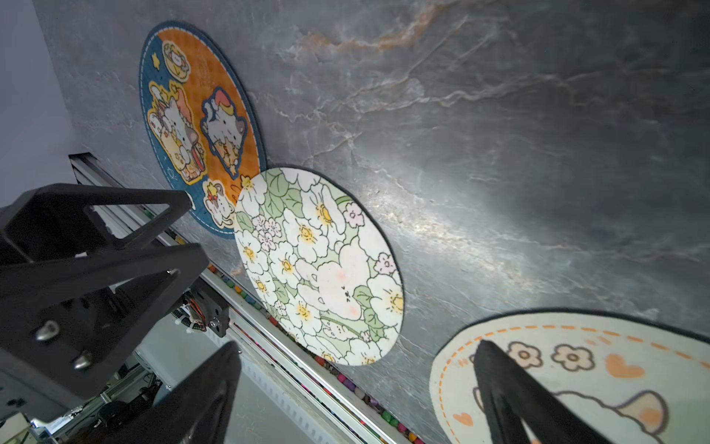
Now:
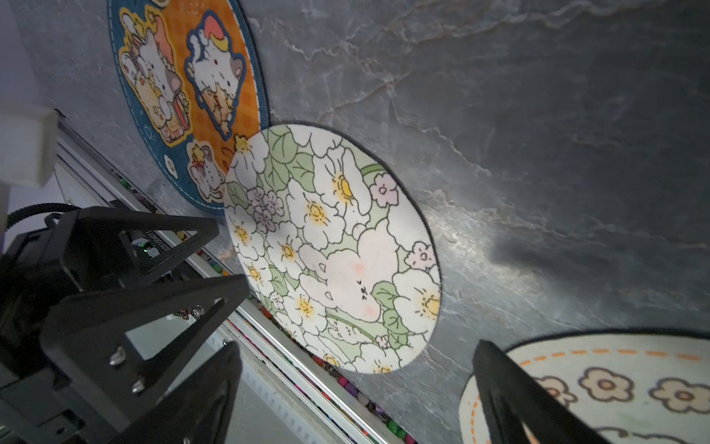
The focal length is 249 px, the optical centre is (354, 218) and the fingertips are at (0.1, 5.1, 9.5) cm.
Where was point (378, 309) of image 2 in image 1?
[360, 309]
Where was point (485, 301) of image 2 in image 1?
[434, 296]
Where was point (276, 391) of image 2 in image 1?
[284, 391]
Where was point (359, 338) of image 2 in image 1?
[347, 335]
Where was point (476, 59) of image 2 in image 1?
[403, 124]
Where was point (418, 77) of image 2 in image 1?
[368, 135]
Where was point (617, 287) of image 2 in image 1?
[517, 279]
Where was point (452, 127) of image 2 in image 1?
[394, 169]
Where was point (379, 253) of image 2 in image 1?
[355, 263]
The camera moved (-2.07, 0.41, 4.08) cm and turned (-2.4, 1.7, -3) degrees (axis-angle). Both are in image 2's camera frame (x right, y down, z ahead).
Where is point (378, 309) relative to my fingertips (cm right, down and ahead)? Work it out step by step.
Same point in image 1: (360, 309)
Lens distortion: small
Without the rotation = (360, 309) rotated by (2.4, -1.7, 3) degrees = (348, 297)
Shift in x = 348 - 378 = -30 px
Pixels from centre = 348 - 354 = -6 px
Depth = (focal length * move right - pixels from centre * move ahead) / shift = (249 * (-2.07) - (-6) * 4.08) / (-30) = (-515.43 - (-24.48)) / (-30) = -490.95 / (-30) = 16.4 cm
Right of the camera ~ 1.6 cm
Down from the camera ~ 5.6 cm
Offset = (right, down, depth) - fingertips = (1.6, 5.6, 16.4) - (0.1, 5.1, 9.5) = (1.5, 0.5, 6.9) cm
Between the fingers? no
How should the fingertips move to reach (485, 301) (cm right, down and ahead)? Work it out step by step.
Same point in image 1: (434, 296)
Lens distortion: small
Without the rotation = (434, 296) rotated by (2.4, -1.7, 3) degrees = (421, 288)
Shift in x = 421 - 485 = -64 px
Pixels from centre = 421 - 354 = 67 px
Depth = (focal length * move right - pixels from centre * move ahead) / shift = (249 * (-2.07) - 67 * 4.08) / (-64) = (-515.43 - 273.36) / (-64) = -788.79 / (-64) = 12.3 cm
Right of the camera ~ 6.5 cm
Down from the camera ~ 3.8 cm
Offset = (right, down, depth) - fingertips = (6.5, 3.8, 12.3) - (0.1, 5.1, 9.5) = (6.4, -1.3, 2.8) cm
Between the fingers? no
